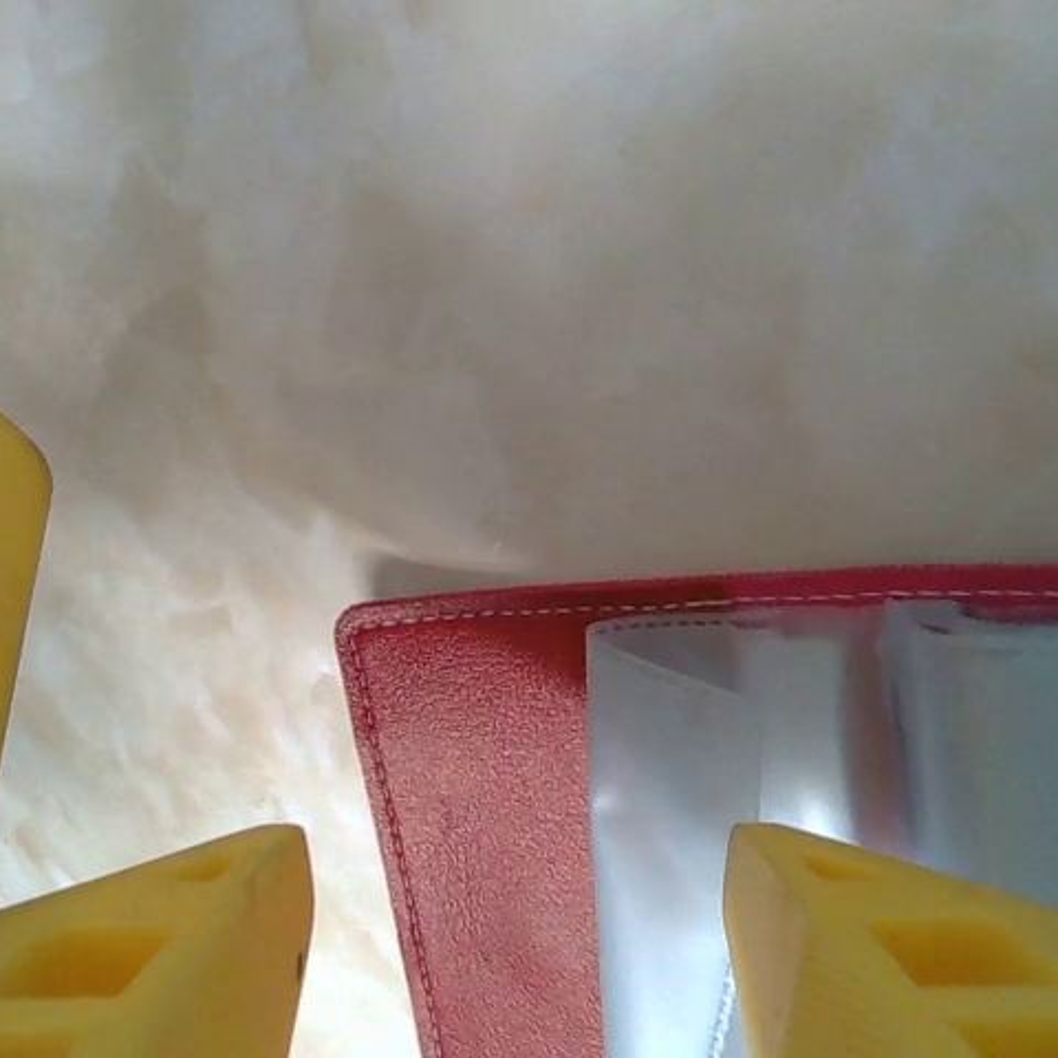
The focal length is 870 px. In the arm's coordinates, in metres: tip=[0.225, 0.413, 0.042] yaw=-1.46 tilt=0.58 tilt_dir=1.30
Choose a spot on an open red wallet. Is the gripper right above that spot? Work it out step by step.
Open red wallet: at (468, 838)
Going straight down, the gripper lands at: (601, 780)
Offset right in the image ≈ -0.023 m
Offset up in the image ≈ -0.018 m
Image right, in the arm's axes = (cos(yaw), sin(yaw)) = (cos(-1.46), sin(-1.46)) = (0.111, -0.994)
Image up, in the arm's axes = (-sin(yaw), cos(yaw)) = (0.994, 0.111)
Move = offset right × image right + offset up × image up = -0.023 × (0.111, -0.994) + (-0.018) × (0.994, 0.111) = (-0.020, 0.021) m
Target = tip + move = (0.225, 0.413) + (-0.020, 0.021) = (0.205, 0.434) m
Length of the move = √((-0.020)² + 0.021²) = 0.029 m
Lined up (within 0.02 m)? 0.029 ≥ 0.02, so no
